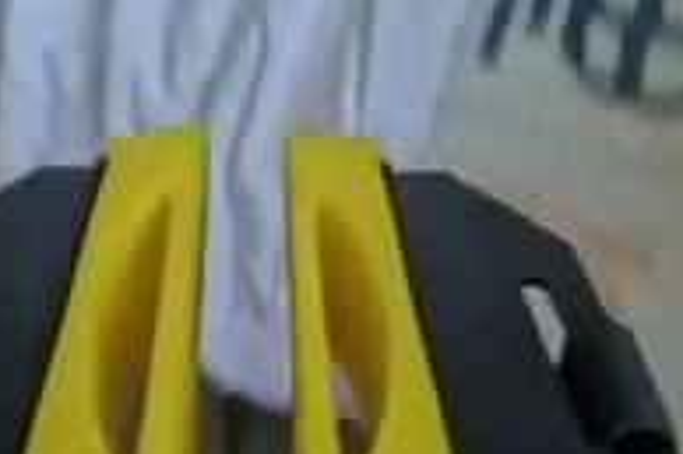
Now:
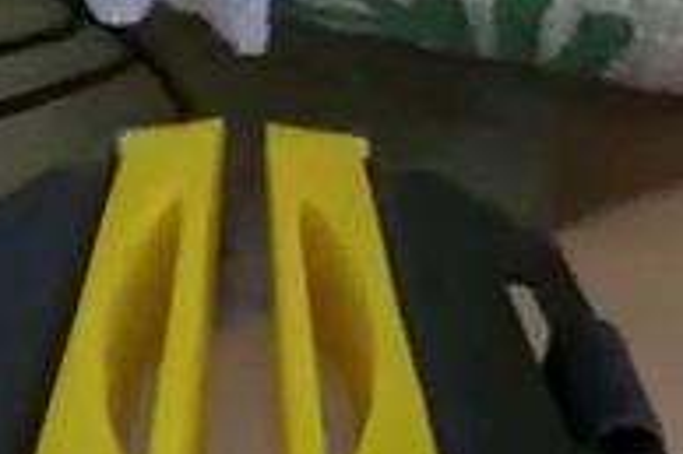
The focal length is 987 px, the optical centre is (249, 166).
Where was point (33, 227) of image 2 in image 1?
on the gripper
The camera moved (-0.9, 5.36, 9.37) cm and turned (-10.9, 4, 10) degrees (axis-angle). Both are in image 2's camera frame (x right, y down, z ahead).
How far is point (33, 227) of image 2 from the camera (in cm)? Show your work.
Same point in image 1: it moves with the camera, so can't triangulate
Depth by eye ≈ 10.0 cm
